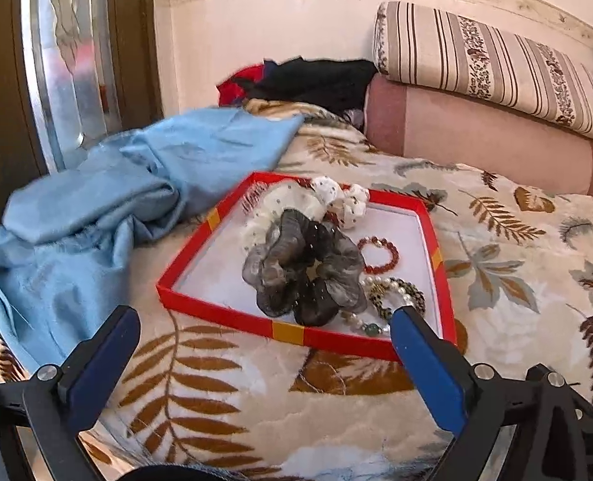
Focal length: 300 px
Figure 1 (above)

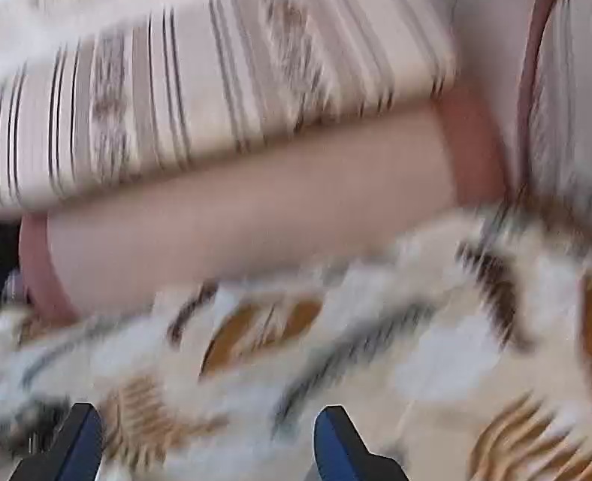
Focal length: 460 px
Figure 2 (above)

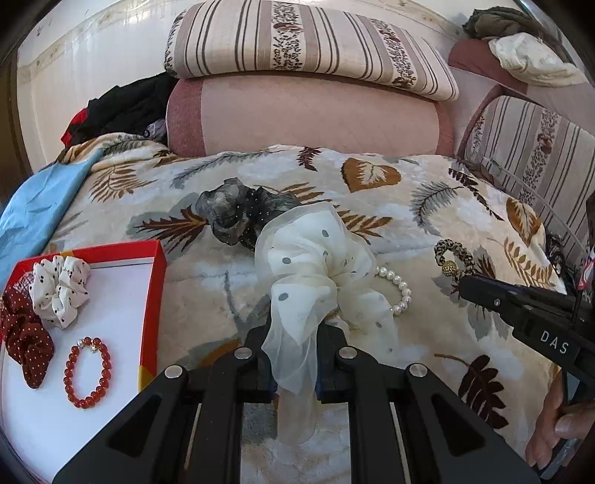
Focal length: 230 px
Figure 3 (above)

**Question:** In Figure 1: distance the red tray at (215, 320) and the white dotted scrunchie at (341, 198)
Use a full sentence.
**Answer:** Going straight from the red tray at (215, 320) to the white dotted scrunchie at (341, 198) covers 0.210 metres.

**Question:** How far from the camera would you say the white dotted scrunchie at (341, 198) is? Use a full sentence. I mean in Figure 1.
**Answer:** Measured from the camera, the white dotted scrunchie at (341, 198) is 0.362 metres away.

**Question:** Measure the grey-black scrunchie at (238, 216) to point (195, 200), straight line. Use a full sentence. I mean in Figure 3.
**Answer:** The direct distance between the grey-black scrunchie at (238, 216) and point (195, 200) works out to 0.131 metres.

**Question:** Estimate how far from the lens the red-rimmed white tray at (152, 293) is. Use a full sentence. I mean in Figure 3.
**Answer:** From the lens, the red-rimmed white tray at (152, 293) is about 0.156 metres away.

